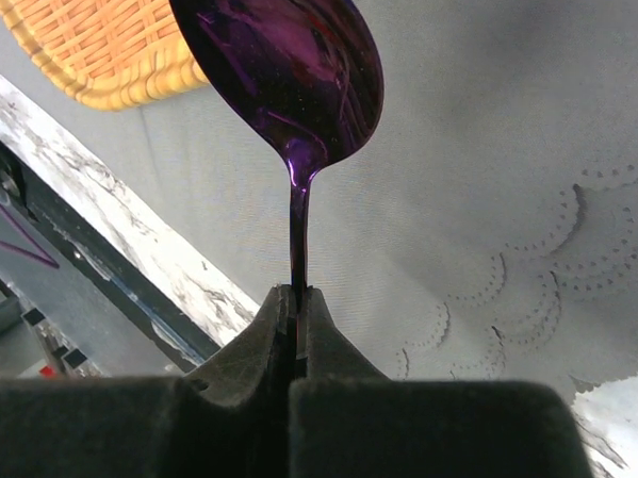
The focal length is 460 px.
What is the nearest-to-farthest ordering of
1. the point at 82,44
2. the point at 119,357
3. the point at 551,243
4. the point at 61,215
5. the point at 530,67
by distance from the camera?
the point at 530,67 → the point at 551,243 → the point at 82,44 → the point at 61,215 → the point at 119,357

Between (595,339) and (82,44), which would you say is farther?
(82,44)

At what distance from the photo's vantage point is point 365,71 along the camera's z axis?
107 mm

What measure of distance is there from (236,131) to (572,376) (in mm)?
158

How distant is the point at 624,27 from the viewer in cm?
10.0

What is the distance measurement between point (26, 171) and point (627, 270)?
0.504 metres

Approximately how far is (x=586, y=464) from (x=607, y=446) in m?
0.192

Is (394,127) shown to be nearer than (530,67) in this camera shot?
No

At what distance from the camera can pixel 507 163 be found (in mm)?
134

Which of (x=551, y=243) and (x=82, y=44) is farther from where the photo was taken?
(x=82, y=44)

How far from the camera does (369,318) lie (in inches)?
8.56

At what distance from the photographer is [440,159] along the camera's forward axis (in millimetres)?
147

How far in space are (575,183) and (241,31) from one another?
94 mm

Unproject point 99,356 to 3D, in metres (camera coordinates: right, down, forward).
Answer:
(-0.352, 0.188, 0.736)

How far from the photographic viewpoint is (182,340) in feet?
1.437

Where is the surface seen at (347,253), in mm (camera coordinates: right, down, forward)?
(12, 6, 201)

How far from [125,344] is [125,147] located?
403mm

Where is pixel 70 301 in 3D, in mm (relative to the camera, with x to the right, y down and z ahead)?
(-349, 88, 645)

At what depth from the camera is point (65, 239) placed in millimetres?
473

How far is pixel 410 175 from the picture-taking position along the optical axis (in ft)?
0.518

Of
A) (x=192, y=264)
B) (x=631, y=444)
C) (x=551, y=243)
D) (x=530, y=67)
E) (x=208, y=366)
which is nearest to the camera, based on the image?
(x=208, y=366)

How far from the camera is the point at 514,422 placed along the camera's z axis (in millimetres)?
32

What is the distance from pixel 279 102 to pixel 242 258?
5.84 inches
